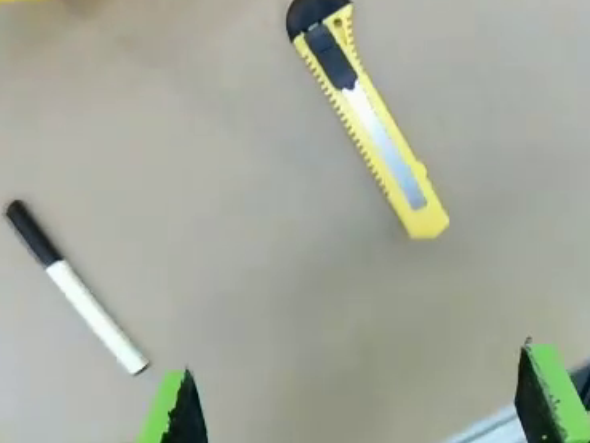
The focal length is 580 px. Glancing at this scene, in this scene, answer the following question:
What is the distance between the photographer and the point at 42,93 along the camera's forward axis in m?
0.335

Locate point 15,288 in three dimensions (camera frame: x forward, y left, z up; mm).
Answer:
(367, 193, -48)

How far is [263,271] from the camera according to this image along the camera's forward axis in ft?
1.086

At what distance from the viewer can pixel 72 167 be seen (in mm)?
341

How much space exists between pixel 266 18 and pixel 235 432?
0.253 m

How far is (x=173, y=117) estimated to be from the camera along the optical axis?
0.323 m

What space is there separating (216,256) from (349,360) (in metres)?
0.098

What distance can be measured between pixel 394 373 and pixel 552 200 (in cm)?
13.4

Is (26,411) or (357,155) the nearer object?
(357,155)

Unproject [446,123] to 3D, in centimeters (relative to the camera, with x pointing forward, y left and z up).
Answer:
(29.7, -8.1, 5.2)

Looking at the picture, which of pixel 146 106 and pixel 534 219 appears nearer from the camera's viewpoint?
pixel 534 219

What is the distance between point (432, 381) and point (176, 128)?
0.687 feet

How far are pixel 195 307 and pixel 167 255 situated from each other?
36 mm

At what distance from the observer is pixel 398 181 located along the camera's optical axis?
0.303 meters

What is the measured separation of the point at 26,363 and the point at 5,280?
0.062 metres

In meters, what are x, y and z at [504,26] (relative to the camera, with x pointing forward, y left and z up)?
(0.281, -0.111, 0.103)

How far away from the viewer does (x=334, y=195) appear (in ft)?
1.035

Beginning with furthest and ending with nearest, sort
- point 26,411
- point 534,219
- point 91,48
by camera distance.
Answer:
point 26,411, point 91,48, point 534,219

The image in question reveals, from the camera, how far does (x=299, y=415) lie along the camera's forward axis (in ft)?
1.134

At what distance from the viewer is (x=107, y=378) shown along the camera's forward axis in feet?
1.201

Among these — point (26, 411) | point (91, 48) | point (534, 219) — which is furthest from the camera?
point (26, 411)

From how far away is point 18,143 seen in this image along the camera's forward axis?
34.5 cm

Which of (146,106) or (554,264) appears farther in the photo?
(146,106)
